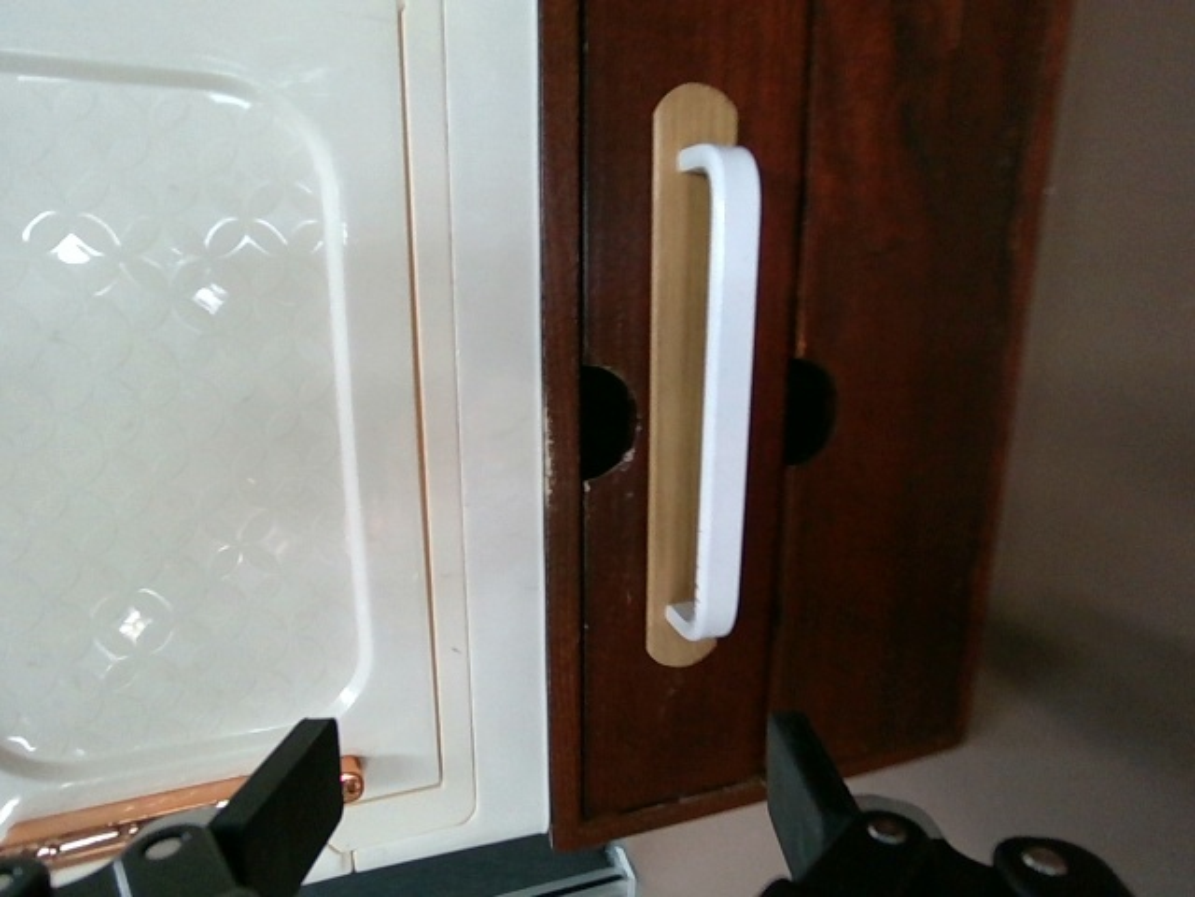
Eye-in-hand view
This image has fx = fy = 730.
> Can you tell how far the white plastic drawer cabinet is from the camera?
21.9 cm.
